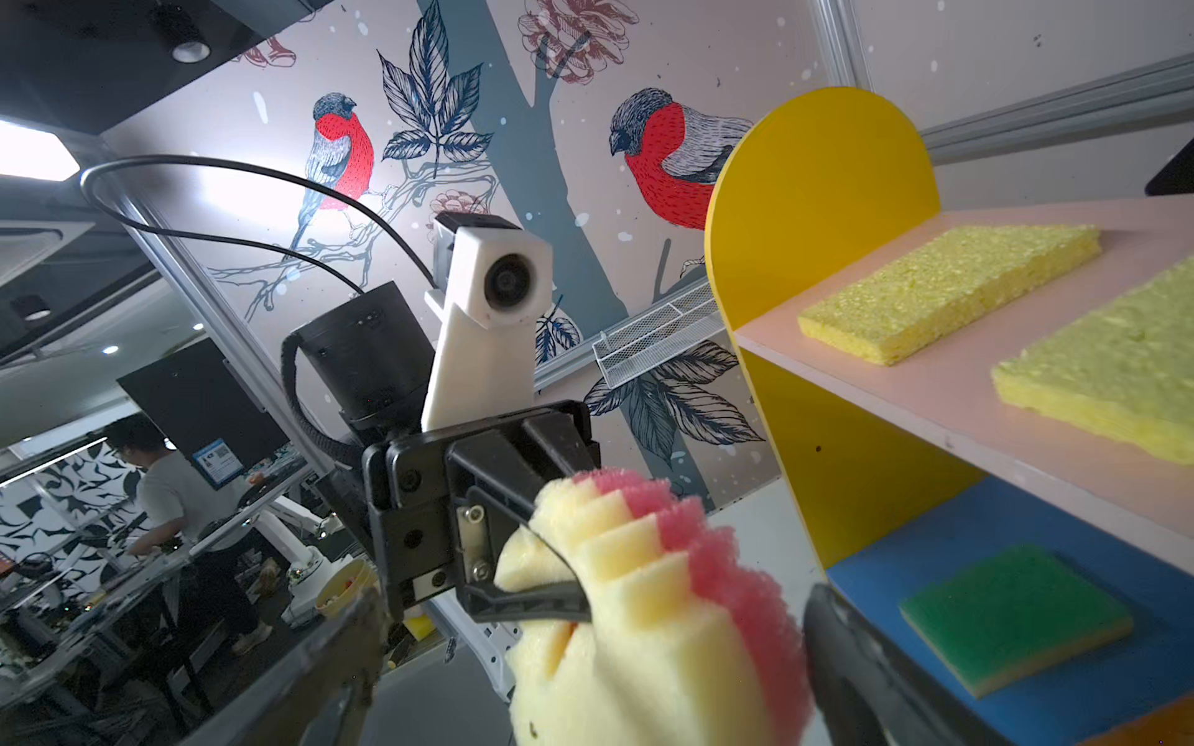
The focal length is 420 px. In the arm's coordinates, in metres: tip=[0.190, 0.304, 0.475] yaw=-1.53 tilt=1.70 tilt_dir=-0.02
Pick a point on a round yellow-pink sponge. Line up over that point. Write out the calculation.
Round yellow-pink sponge: at (645, 614)
Where the gripper would land: (590, 606)
Error right in the image ≈ 0.012 m
Error up in the image ≈ -0.005 m
Image right, in the arm's axes = (cos(yaw), sin(yaw)) = (cos(-1.53), sin(-1.53)) = (0.041, -0.999)
Image up, in the arm's axes = (-sin(yaw), cos(yaw)) = (0.999, 0.041)
Move = error right * image right + error up * image up = 0.012 * (0.041, -0.999) + (-0.005) * (0.999, 0.041) = (-0.005, -0.012) m
New position = tip + move = (0.190, 0.304) + (-0.005, -0.012) = (0.185, 0.292) m
Length of the move = sqrt((-0.005)^2 + (-0.012)^2) = 0.013 m
Lined up before moving (within 0.02 m)? 0.013 < 0.02, so yes
